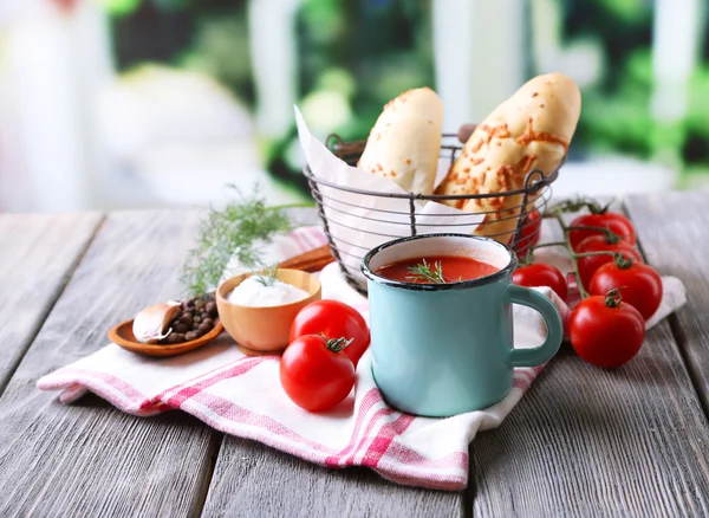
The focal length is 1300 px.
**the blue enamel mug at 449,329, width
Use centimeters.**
11.5 centimeters

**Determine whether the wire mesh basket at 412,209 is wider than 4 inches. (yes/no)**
yes

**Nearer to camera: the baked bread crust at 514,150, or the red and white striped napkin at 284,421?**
the red and white striped napkin

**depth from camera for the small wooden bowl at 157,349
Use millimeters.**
885 millimeters

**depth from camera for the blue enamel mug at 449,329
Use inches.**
30.7 inches

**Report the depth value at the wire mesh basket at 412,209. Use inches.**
36.1 inches

